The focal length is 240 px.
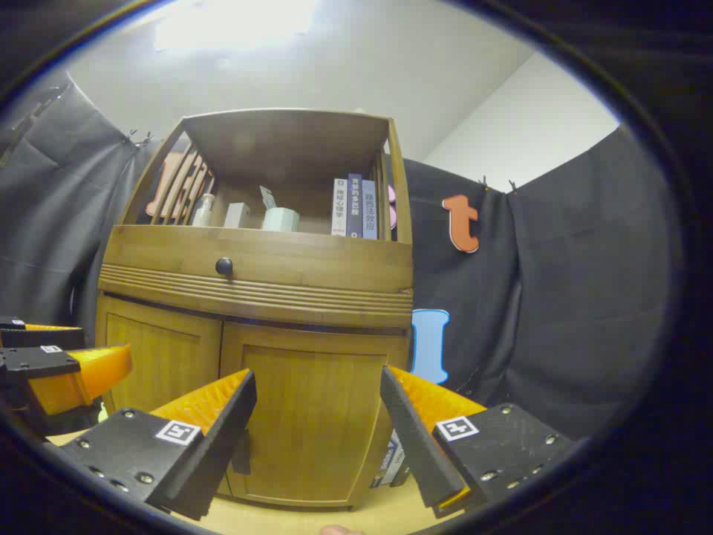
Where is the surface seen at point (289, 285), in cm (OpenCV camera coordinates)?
(-9.9, 3.1, 33.9)

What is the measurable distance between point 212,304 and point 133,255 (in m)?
0.193

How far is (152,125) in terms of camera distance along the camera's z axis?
3.737 feet

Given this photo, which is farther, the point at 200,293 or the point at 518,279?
the point at 518,279

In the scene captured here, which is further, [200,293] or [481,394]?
[481,394]

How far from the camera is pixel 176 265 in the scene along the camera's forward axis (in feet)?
0.983

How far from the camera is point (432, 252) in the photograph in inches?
39.15

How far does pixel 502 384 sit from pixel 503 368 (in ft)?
0.322

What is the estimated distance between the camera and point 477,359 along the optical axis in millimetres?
900

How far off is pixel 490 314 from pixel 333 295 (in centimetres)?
92.2

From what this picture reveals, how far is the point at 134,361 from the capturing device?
244 mm

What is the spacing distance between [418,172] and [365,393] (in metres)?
1.152

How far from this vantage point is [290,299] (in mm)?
332

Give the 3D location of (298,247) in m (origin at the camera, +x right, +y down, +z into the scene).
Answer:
(-0.089, -0.037, 0.360)

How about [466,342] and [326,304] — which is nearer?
[326,304]

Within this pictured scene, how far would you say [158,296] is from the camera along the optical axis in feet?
0.904

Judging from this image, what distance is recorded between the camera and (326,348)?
12.95 inches

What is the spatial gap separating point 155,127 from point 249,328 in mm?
2367

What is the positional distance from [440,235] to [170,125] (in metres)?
2.363

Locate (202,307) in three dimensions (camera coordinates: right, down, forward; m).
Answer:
(-0.227, 0.069, 0.294)

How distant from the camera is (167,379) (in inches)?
10.16
